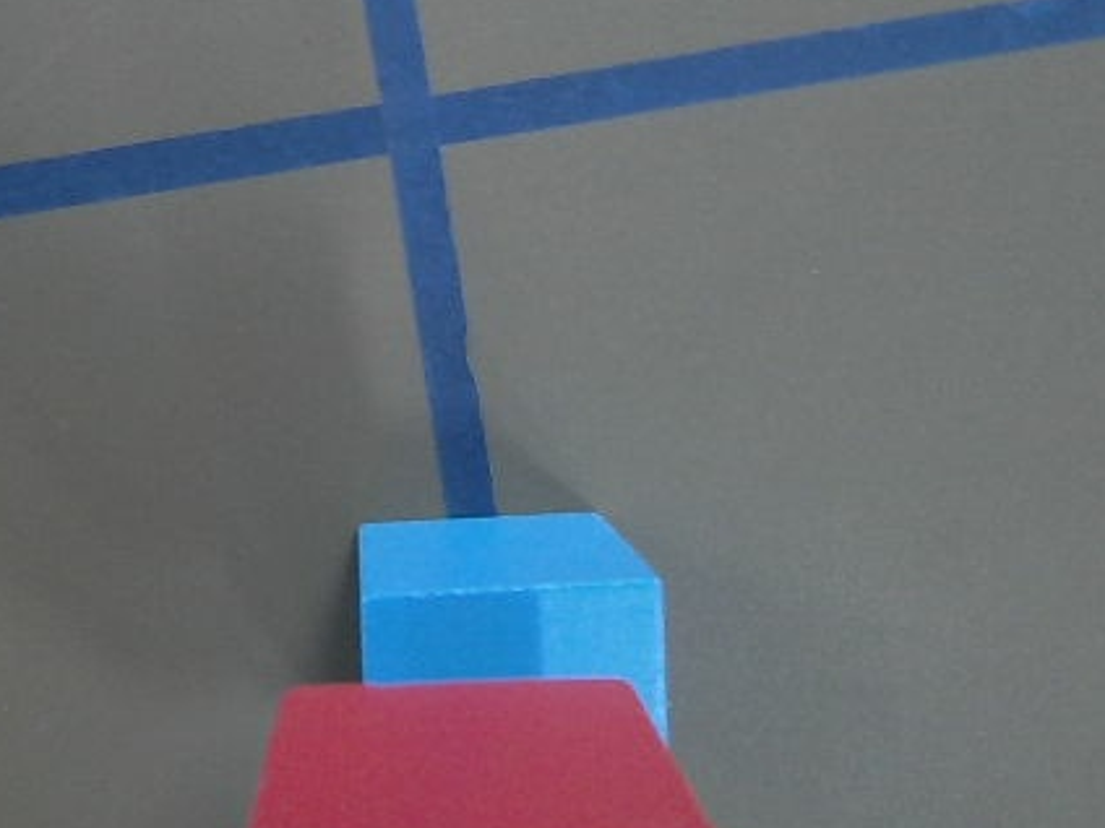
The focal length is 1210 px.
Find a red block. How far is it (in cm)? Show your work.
Location: (467, 787)
Opposite edges: (261, 788), (689, 788)
Span in the image = 689 - 261 = 428 px
Real span ~ 4.8 cm
Distance from the camera = focal length * real span / span in the image = 1210 * 4.8 / 428 = 13.6 cm
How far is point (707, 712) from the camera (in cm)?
24.2
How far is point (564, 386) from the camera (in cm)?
23.9
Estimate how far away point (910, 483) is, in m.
0.242
